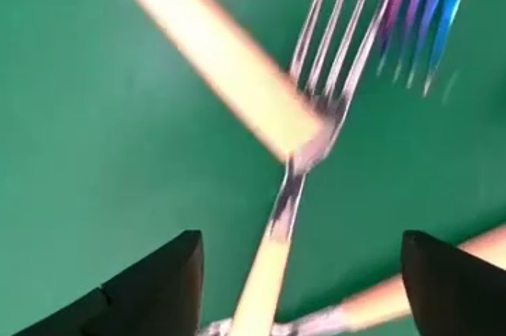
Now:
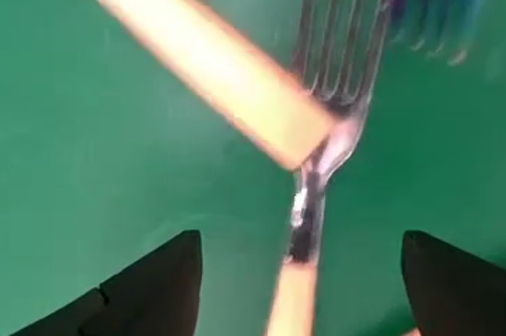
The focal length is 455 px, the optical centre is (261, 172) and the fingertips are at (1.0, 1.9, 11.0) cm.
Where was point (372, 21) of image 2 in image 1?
[358, 47]
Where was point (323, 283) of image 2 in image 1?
[293, 254]
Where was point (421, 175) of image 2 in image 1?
[382, 170]
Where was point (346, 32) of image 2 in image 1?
[336, 54]
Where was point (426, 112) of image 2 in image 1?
[392, 123]
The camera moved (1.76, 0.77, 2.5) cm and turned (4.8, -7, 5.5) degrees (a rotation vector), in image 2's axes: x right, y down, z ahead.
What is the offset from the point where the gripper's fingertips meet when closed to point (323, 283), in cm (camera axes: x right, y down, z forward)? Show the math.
In image 1: (293, 254)
Lens distortion: small
Corrected for the turn = (293, 254) rotated by (-4.8, 7, -5.5) degrees = (361, 290)
Shift in x = 361 − 323 = 38 px
Pixels from centre = 361 − 261 = 100 px
Depth = (focal length × move right − pixels from centre × move ahead) ÷ shift = (455 × 1.76 − 100 × 2.5) ÷ 38 = (800.8 − 250) ÷ 38 = 550.8 ÷ 38 = 14.5 cm
Right of the camera = (x − centre x) × depth ÷ focal length = (323 − 261) × 14.5 ÷ 455 = 2.0 cm
Down from the camera = (y − centre y) × depth ÷ focal length = (283 − 172) × 14.5 ÷ 455 = 3.5 cm
Offset = (right, down, depth) − fingertips = (2.0, 3.5, 14.5) − (1.0, 1.9, 11.0) = (1.0, 1.6, 3.5) cm
Between the fingers? no
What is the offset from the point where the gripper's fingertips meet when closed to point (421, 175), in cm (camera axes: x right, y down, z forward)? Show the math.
In image 1: (382, 170)
Lens distortion: small
Corrected for the turn = (382, 170) rotated by (-4.8, 7, -5.5) degrees = (445, 194)
Shift in x = 445 − 421 = 24 px
Pixels from centre = 445 − 261 = 184 px
Depth = (focal length × move right − pixels from centre × move ahead) ÷ shift = (455 × 1.76 − 184 × 2.5) ÷ 24 = (800.8 − 460) ÷ 24 = 340.8 ÷ 24 = 14.2 cm
Right of the camera = (x − centre x) × depth ÷ focal length = (421 − 261) × 14.2 ÷ 455 = 5.0 cm
Down from the camera = (y − centre y) × depth ÷ focal length = (175 − 172) × 14.2 ÷ 455 = 0.1 cm
Offset = (right, down, depth) − fingertips = (5.0, 0.1, 14.2) − (1.0, 1.9, 11.0) = (4.0, -1.8, 3.2) cm
Between the fingers? no
